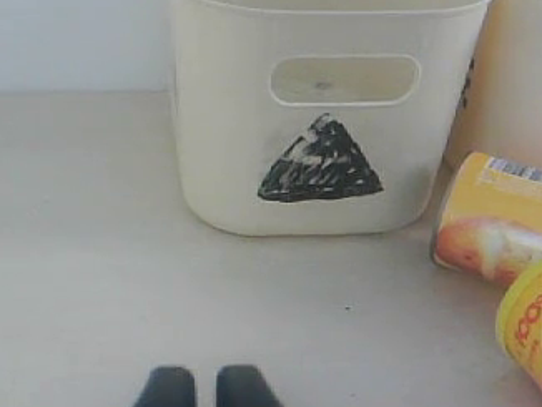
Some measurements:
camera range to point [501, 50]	51.1 cm.
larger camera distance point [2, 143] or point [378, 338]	Point [2, 143].
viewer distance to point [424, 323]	44.1 cm.
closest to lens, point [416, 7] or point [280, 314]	Point [280, 314].
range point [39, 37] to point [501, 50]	35.4 cm.
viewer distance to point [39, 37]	65.0 cm.
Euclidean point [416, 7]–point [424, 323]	24.4 cm.
